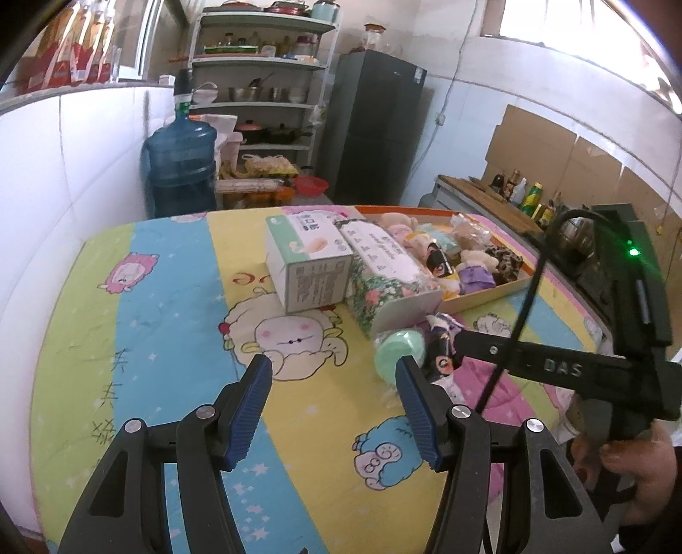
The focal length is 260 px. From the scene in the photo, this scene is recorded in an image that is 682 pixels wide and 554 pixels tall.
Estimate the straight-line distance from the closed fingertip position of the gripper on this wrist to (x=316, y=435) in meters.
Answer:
0.090

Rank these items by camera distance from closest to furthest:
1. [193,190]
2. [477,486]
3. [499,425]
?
[477,486] < [499,425] < [193,190]

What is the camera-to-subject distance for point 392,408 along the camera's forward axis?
0.207 m

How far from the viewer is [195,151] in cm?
71.8

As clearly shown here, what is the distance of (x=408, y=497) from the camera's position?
14.8cm

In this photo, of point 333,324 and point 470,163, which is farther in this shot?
point 470,163

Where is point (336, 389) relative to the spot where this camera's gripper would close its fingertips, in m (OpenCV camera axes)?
(0.000, 0.048, 0.081)

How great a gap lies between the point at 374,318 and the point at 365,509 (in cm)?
16.4

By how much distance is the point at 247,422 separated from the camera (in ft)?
0.268

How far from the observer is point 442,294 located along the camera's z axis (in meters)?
0.258

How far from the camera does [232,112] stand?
1591 millimetres

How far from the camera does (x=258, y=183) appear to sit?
3.094ft

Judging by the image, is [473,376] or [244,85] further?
[244,85]

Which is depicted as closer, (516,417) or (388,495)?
(388,495)

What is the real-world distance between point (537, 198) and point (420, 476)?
1.662m

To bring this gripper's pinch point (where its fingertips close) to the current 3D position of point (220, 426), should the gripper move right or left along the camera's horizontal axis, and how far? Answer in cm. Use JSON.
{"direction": "left", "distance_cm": 3.6}

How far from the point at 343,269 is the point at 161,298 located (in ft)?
0.655

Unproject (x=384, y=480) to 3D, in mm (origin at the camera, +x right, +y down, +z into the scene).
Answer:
(36, 142, 158)

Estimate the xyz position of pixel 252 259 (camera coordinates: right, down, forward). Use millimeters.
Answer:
(-106, -41, 319)

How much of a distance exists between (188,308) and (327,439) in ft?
0.605

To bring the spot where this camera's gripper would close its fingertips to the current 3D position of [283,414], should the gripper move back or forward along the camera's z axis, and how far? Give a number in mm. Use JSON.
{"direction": "forward", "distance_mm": 56}

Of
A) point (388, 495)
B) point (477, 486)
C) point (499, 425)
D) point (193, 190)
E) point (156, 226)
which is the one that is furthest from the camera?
point (193, 190)

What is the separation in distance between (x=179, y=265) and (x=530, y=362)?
1.156 ft

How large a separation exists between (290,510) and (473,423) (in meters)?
0.145

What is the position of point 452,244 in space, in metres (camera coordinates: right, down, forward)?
(0.179, -0.073, 0.375)

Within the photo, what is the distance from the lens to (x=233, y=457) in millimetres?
64

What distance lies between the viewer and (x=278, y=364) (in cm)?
21.8
